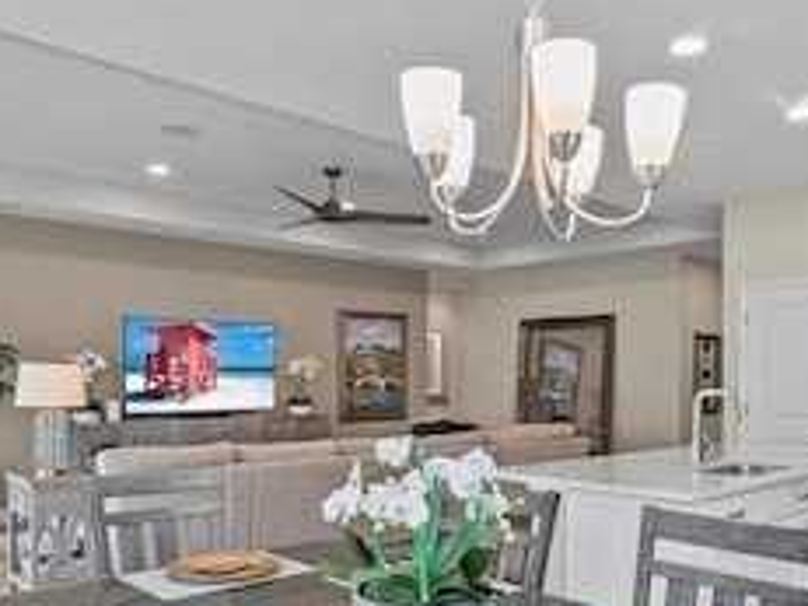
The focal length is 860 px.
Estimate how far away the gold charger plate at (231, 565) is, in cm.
215.4
